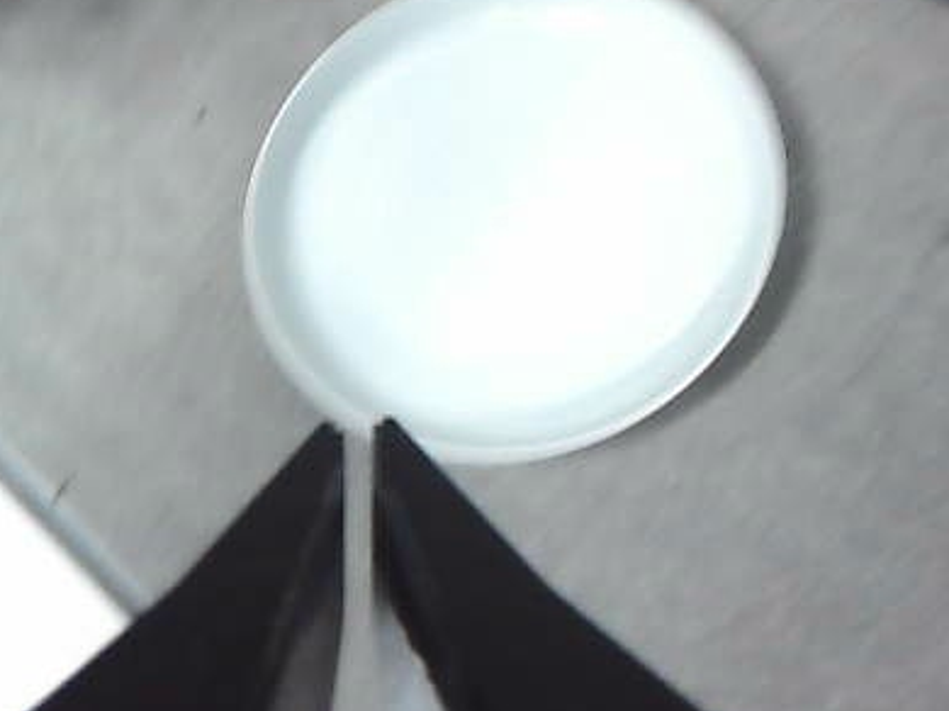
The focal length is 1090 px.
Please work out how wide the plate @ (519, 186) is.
18.7cm
